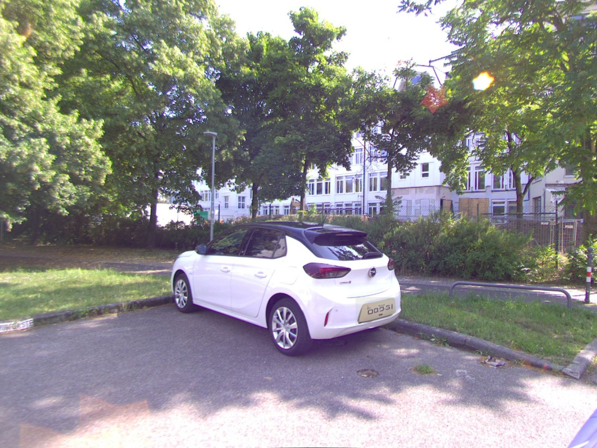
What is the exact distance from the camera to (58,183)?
11.7 meters

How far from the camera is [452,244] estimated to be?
10.8 m

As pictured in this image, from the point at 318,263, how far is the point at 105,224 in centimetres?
1922

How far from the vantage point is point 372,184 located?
5354cm

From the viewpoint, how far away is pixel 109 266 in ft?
39.9

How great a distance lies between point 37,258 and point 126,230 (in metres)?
5.78

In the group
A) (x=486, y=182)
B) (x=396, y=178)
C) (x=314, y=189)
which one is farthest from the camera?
(x=314, y=189)

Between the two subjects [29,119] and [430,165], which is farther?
[430,165]

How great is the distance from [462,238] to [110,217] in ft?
61.9

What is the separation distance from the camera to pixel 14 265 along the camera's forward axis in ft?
41.0

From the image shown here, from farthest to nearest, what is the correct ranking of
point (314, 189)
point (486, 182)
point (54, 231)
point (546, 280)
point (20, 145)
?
point (314, 189)
point (486, 182)
point (54, 231)
point (546, 280)
point (20, 145)

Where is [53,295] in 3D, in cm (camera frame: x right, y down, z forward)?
(-453, 127, 714)

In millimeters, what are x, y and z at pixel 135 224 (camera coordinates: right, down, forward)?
(-8519, 27, 19892)

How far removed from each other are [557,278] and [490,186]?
115ft

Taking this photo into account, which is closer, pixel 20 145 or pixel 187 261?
pixel 187 261

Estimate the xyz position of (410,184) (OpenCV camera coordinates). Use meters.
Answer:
(13.75, -4.69, 44.54)

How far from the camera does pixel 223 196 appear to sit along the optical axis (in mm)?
77892

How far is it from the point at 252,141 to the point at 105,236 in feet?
32.3

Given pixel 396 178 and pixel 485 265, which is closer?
pixel 485 265

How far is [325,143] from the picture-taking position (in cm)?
1343

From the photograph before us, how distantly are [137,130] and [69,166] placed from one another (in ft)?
13.9

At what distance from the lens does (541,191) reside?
33873mm

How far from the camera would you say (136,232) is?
748 inches
